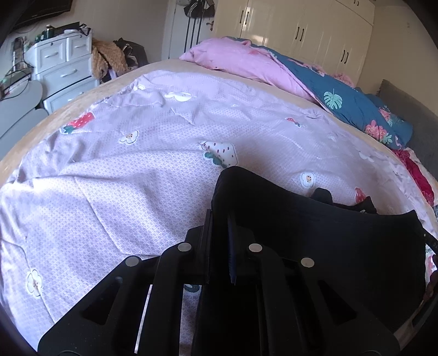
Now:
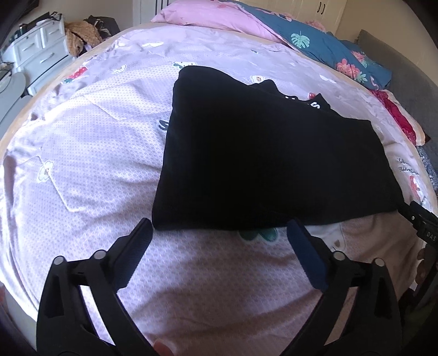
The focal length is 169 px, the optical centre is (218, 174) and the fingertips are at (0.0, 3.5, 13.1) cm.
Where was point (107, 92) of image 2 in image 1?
[105, 189]
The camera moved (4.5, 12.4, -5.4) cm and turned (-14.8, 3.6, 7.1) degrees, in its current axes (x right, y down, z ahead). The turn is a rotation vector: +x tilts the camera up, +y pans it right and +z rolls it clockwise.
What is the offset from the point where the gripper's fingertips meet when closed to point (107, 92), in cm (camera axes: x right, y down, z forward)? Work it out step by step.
In image 1: (105, 189)
Lens distortion: too large to triangulate
Estimated depth ≈ 20.4 cm
Right of the camera ≈ -18.0 cm
Down from the camera ≈ -13.1 cm
From the fingertips = (right, down, depth) - fingertips = (-18.0, -13.1, 20.4) - (0.0, 3.5, 13.1) = (-18.0, -16.6, 7.3) cm
Is that point where the fingertips would close? no
